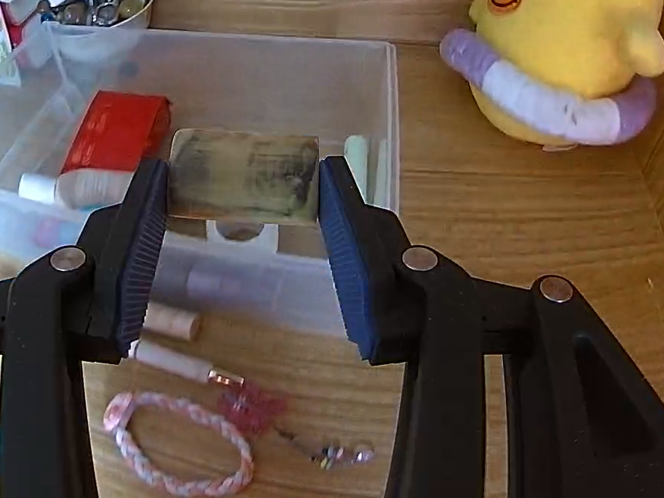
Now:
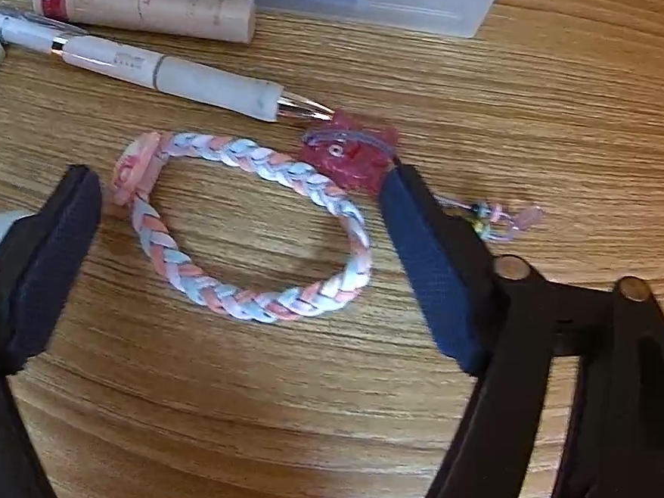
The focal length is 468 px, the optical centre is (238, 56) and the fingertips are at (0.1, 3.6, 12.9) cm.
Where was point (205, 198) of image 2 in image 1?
[159, 428]
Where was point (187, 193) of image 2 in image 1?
[148, 424]
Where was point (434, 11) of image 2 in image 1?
[325, 316]
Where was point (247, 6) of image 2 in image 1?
[192, 318]
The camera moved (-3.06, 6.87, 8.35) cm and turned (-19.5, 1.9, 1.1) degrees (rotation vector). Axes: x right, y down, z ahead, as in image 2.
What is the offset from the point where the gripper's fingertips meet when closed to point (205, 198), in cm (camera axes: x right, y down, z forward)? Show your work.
In image 1: (159, 428)
Lens distortion: too large to triangulate
Depth by eye ≈ 12.6 cm
Right of the camera ≈ -0.9 cm
Down from the camera ≈ 4.0 cm
Offset = (right, down, depth) - fingertips = (-0.9, 4.0, 12.6) - (0.1, 3.6, 12.9) = (-1.0, 0.4, -0.3) cm
Between the fingers? yes
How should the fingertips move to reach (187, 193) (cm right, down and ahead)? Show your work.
In image 1: (148, 424)
Lens distortion: too large to triangulate
Depth by eye ≈ 12.7 cm
Right of the camera = (x - centre x) · depth / focal length = (187 - 238) · 12.7 / 468 = -1.4 cm
Down from the camera = (y - centre y) · depth / focal length = (193 - 56) · 12.7 / 468 = 3.7 cm
Offset = (right, down, depth) - fingertips = (-1.4, 3.7, 12.7) - (0.1, 3.6, 12.9) = (-1.5, 0.1, -0.2) cm
Between the fingers? yes
